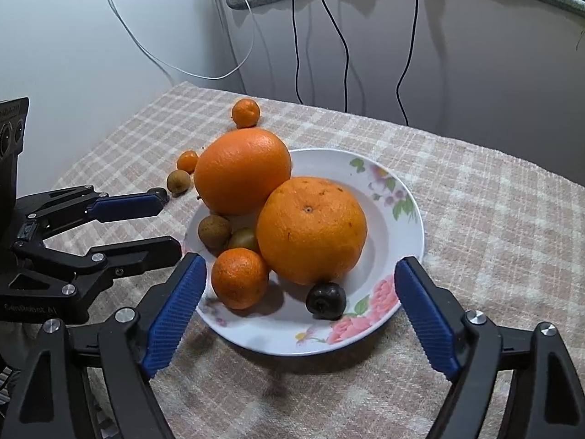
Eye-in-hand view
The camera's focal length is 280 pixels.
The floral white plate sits 0.159m from the camera.
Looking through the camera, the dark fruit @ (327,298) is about 0.155m away.
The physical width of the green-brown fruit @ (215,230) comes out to 0.025m.
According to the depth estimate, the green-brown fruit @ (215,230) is 0.195m from the camera.
